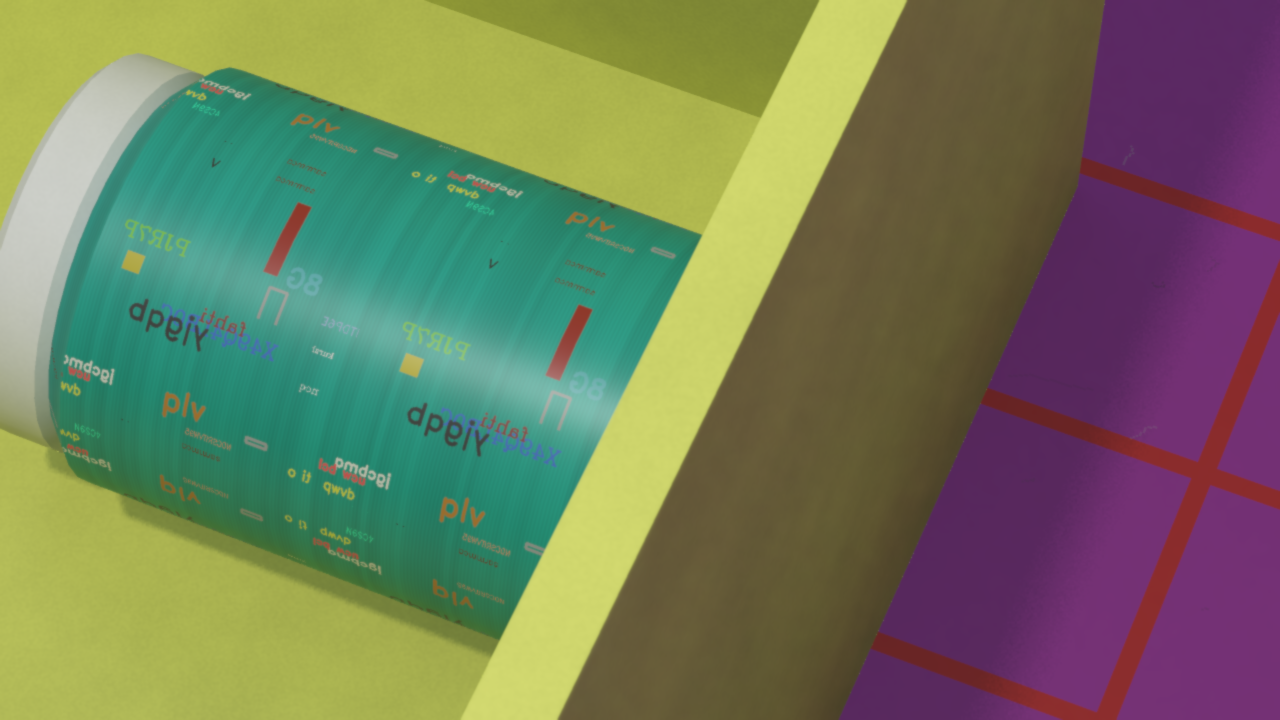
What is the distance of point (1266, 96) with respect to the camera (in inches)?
32.71

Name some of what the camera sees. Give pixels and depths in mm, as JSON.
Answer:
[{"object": "jar", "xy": [321, 329], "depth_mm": 711}]

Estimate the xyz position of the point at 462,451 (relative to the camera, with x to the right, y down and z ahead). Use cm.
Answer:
(-3.1, 1.6, 70.6)

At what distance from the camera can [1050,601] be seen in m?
0.773

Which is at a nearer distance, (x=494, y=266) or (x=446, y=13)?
(x=494, y=266)

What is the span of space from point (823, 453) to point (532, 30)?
216 millimetres

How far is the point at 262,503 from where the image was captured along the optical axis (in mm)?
726

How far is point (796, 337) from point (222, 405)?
0.539ft

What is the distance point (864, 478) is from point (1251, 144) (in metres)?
0.173

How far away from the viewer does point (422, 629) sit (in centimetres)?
76.8

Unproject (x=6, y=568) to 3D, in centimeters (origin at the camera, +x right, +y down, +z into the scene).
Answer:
(-12.1, 4.0, 77.6)

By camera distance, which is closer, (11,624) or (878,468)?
(878,468)

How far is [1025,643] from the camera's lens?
76.8 cm

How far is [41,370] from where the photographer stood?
734 millimetres

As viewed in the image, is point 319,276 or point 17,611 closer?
point 319,276

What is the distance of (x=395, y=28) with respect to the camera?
839mm

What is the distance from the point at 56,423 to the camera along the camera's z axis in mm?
739

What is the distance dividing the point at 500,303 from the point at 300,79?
14.0 cm
